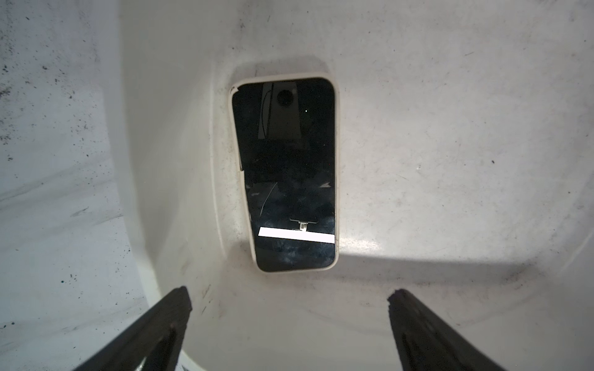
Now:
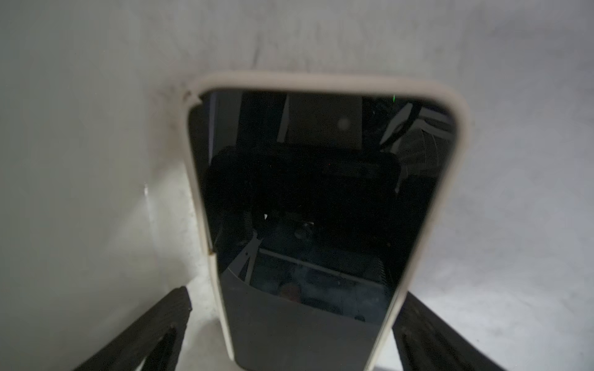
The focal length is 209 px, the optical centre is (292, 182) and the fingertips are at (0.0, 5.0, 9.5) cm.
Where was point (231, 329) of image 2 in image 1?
[252, 232]
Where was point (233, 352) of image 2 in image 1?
[255, 254]
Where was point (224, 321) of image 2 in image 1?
[249, 223]
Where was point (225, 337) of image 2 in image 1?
[250, 240]
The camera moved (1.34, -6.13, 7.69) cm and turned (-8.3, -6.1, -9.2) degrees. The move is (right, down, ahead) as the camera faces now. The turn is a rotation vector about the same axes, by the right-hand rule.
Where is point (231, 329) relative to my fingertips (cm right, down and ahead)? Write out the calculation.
Same point in image 1: (252, 232)
Lens distortion: small
Corrected for the turn = (252, 232) rotated by (8.3, 6.1, 9.2) degrees = (270, 195)
Disparity in y = 195 - 329 = -134 px
Pixels from centre = 195 - 182 = 13 px
Depth = (focal length * move down - pixels from centre * move ahead) / disparity = (209 * (-6.13) - 13 * 7.69) / (-134) = (-1281.17 - 99.97) / (-134) = -1381.14 / (-134) = 10.3 cm
Right of the camera ~ -3.0 cm
Down from the camera ~ 6.8 cm
From the fingertips = (right, down, depth) - fingertips = (-3.0, 6.8, 10.3) - (0.0, 5.0, 9.5) = (-3.0, 1.8, 0.8) cm
Between the fingers? no
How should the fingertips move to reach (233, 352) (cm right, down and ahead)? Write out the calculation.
Same point in image 1: (255, 254)
Lens distortion: small
Corrected for the turn = (255, 254) rotated by (8.3, 6.1, 9.2) degrees = (270, 216)
Disparity in y = 216 - 352 = -136 px
Pixels from centre = 216 - 182 = 34 px
Depth = (focal length * move down - pixels from centre * move ahead) / disparity = (209 * (-6.13) - 34 * 7.69) / (-136) = (-1281.17 - 261.46) / (-136) = -1542.63 / (-136) = 11.3 cm
Right of the camera ~ -3.2 cm
Down from the camera ~ 8.6 cm
From the fingertips = (right, down, depth) - fingertips = (-3.2, 8.6, 11.3) - (0.0, 5.0, 9.5) = (-3.2, 3.6, 1.8) cm
Between the fingers? no
